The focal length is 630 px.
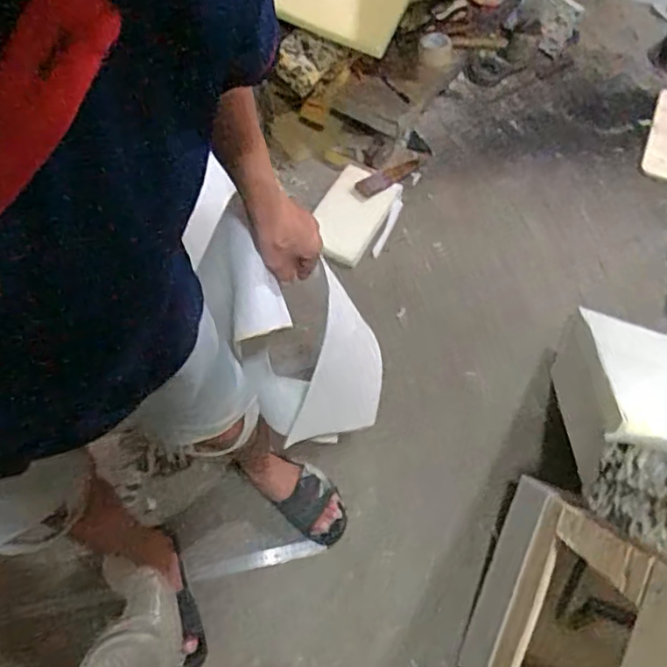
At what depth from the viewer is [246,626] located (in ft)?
3.876

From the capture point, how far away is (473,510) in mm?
1326

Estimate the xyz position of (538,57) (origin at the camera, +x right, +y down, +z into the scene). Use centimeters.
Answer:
(68.5, -92.1, 209.3)

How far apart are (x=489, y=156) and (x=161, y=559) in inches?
59.27

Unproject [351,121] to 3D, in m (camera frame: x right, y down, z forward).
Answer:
(0.052, -0.615, 1.817)

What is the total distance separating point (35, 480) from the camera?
75.2 centimetres

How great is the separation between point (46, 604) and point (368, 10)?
144.3 centimetres

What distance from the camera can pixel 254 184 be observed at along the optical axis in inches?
24.82

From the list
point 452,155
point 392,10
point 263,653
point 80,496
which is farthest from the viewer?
point 452,155

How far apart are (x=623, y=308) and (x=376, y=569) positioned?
35.95 inches

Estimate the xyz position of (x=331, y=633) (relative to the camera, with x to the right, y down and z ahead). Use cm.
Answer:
(-0.4, 56.9, 119.2)

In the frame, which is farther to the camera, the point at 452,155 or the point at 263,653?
the point at 452,155

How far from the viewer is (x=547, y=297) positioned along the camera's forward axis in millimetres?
1669

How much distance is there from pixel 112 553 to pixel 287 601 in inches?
13.54

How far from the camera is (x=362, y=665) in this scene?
1.158 metres

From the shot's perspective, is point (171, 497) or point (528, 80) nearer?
point (171, 497)

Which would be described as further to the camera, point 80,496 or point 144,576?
point 144,576

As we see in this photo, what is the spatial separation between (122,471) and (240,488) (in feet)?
0.794

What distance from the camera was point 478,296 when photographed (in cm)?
168.8

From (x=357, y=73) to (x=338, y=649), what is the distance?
1.465 metres

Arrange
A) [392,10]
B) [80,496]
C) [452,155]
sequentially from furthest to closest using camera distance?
[452,155], [392,10], [80,496]

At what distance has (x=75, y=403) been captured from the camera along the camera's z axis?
0.536 metres

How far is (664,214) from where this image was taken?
5.966 ft
